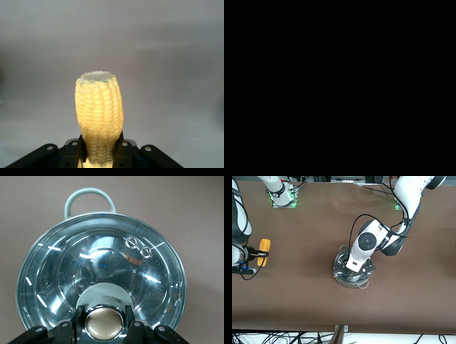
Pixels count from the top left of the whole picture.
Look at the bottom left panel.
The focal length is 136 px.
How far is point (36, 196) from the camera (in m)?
0.275
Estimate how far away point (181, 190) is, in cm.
29.2
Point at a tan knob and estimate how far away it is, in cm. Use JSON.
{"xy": [104, 324], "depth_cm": 13.7}
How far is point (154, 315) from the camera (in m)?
0.202
